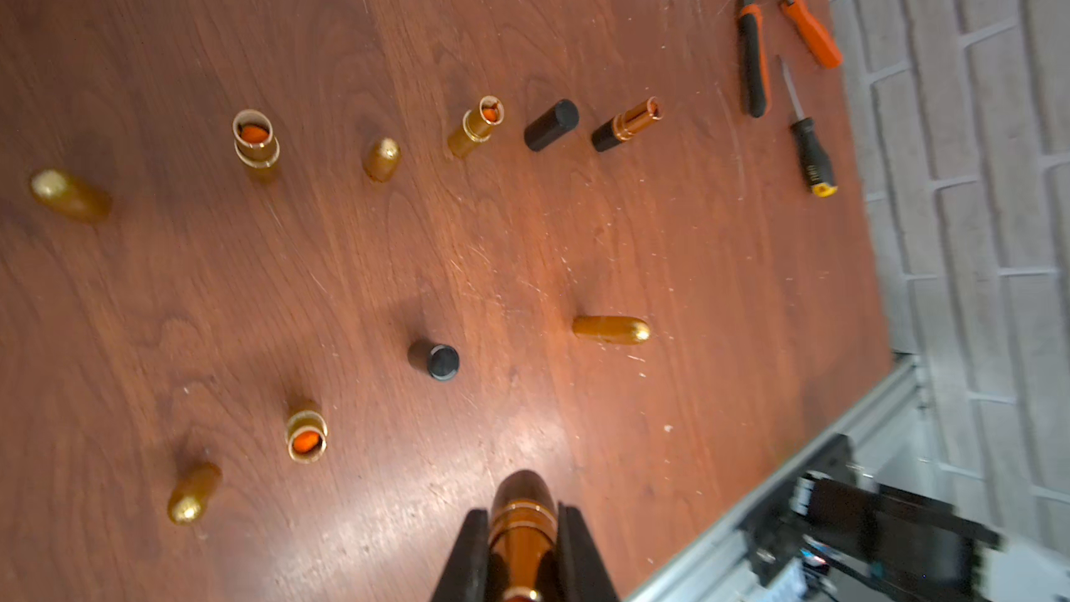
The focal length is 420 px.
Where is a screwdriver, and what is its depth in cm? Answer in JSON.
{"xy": [813, 159], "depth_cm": 49.2}
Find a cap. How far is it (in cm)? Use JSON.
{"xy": [558, 120], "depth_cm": 29.3}
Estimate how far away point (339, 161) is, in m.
0.267
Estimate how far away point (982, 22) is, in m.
0.475
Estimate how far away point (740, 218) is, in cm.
44.6
